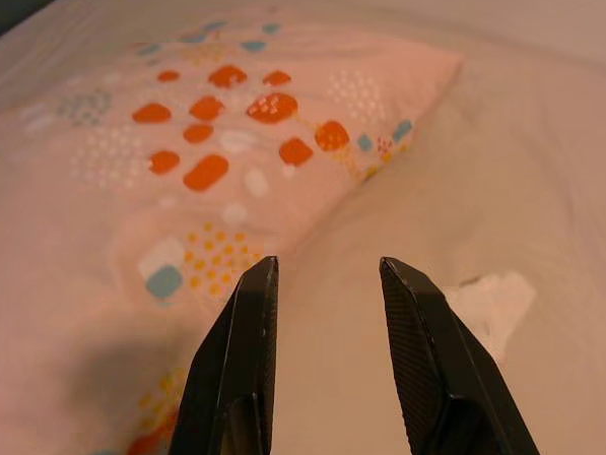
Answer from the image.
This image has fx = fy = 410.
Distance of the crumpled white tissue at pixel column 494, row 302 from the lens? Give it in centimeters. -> About 38.3 centimeters.
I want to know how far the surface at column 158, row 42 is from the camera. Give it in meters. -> About 0.447 meters.
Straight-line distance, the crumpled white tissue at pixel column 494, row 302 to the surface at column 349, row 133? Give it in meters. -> About 0.205 meters.
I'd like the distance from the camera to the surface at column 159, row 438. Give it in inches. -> About 11.5 inches.
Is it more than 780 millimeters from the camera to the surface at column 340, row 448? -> No.
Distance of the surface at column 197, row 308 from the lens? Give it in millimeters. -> About 296 millimeters.
